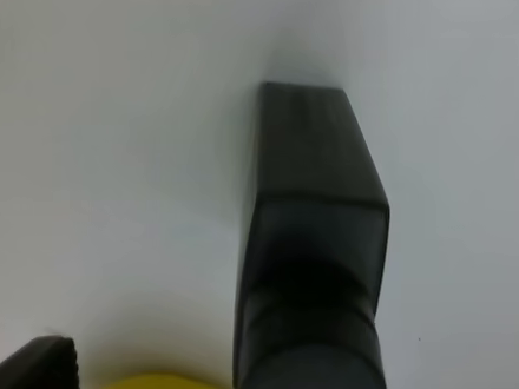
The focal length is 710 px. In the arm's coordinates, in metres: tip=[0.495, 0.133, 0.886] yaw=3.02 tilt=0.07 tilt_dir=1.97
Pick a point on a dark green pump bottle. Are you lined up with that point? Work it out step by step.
Dark green pump bottle: pixel (317, 159)
Going straight down, the gripper lands at: (300, 226)
Gap right in the picture ≈ 0.005 m
Gap up in the picture ≈ 0.006 m
Picture right, in the arm's axes = (cos(yaw), sin(yaw)) = (cos(3.02), sin(3.02)) = (-0.993, 0.121)
Picture up, in the arm's axes = (-sin(yaw), cos(yaw)) = (-0.121, -0.993)
Move = gap right × picture right + gap up × picture up = 0.005 × (-0.993, 0.121) + 0.006 × (-0.121, -0.993) = (-0.006, -0.005) m
Target = tip + move = (0.495, 0.133) + (-0.006, -0.005) = (0.489, 0.128) m
Length of the move = √((-0.006)² + (-0.005)²) = 0.008 m
Lined up (within 0.02 m)? 0.008 < 0.02, so yes
